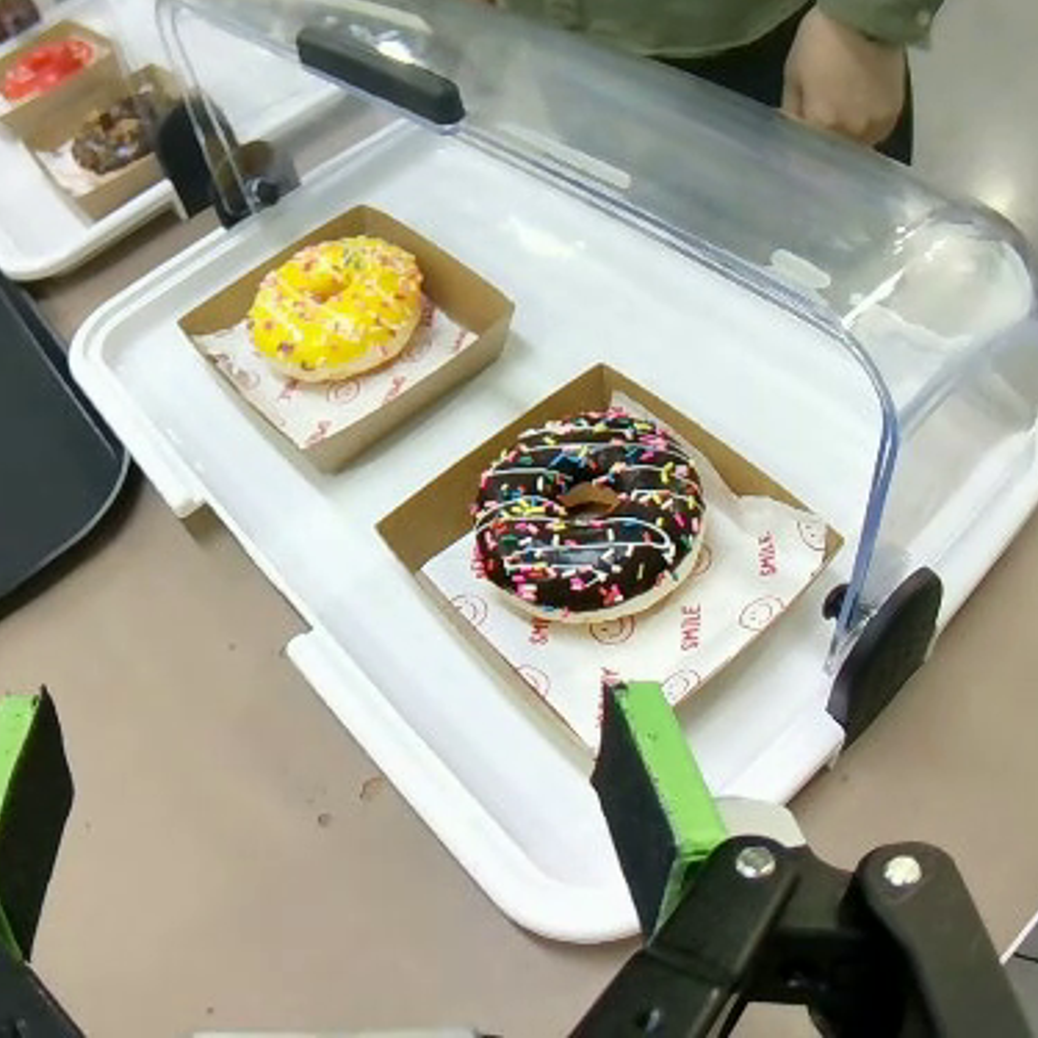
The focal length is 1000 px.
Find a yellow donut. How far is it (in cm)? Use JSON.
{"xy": [341, 305], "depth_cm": 50.5}
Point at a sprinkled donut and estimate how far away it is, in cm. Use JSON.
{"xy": [563, 560], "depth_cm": 36.9}
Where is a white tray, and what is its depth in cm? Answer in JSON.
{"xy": [469, 754], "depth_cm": 36.4}
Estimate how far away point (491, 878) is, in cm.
30.6
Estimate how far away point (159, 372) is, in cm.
55.4
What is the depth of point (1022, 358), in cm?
28.2
